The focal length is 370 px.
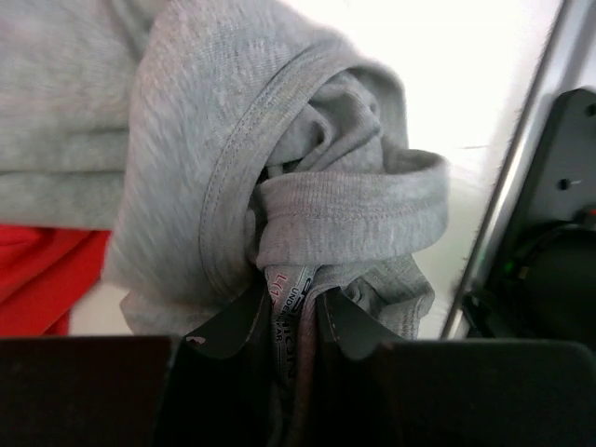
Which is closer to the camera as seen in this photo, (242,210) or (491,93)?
(242,210)

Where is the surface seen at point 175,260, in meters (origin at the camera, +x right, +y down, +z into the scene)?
(-0.042, 0.010, 0.123)

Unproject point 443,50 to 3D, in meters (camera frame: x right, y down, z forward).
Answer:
(0.073, -0.091, 0.184)

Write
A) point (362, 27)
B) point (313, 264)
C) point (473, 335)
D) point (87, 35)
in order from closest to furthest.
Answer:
point (313, 264)
point (87, 35)
point (362, 27)
point (473, 335)

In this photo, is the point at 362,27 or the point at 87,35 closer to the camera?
the point at 87,35

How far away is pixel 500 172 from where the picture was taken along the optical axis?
19.6 cm

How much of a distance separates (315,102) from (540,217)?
0.458 feet

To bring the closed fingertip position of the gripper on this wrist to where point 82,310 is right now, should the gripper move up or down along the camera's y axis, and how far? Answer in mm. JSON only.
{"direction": "down", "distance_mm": 24}

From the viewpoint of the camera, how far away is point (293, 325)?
0.341 feet

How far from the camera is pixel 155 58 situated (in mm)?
112

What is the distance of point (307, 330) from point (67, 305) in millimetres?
127

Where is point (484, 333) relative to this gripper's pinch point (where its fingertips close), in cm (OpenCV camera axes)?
(9.8, 3.7, 3.9)

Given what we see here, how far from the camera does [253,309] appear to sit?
3.78 inches

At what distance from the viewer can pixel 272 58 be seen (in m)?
0.12

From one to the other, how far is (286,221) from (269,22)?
6.7 cm

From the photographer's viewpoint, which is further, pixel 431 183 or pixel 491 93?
pixel 491 93

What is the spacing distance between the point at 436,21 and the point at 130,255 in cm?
17.9

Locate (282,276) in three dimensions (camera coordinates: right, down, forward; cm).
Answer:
(-0.5, 1.4, 10.7)

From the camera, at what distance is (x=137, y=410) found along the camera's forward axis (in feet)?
0.10

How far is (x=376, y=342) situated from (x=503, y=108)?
172 millimetres

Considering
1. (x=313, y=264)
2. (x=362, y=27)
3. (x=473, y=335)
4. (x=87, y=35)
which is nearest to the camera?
(x=313, y=264)

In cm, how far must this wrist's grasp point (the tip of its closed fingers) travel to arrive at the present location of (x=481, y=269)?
11.3

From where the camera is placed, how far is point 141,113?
111 millimetres

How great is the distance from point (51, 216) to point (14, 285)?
0.03m

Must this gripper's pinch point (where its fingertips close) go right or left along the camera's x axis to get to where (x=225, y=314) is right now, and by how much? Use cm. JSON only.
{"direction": "left", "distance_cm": 1.7}

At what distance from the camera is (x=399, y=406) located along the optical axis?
31 millimetres

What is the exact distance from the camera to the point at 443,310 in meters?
0.20
